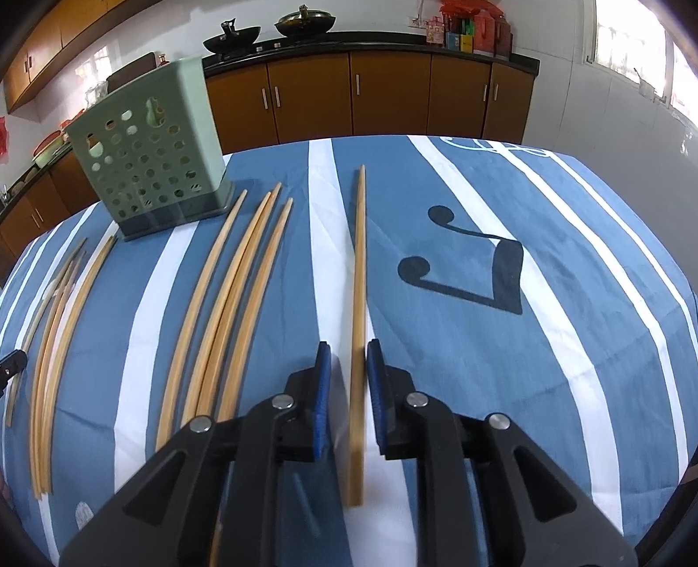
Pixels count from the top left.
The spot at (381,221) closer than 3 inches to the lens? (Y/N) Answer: N
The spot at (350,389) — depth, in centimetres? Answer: The spot at (350,389) sits about 11.8 centimetres away.
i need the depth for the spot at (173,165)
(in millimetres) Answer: Roughly 167 millimetres.
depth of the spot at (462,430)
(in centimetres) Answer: It's about 6.3 centimetres away.
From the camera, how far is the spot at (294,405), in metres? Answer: I'd say 0.069 metres.
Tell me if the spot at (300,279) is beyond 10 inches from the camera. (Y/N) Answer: N
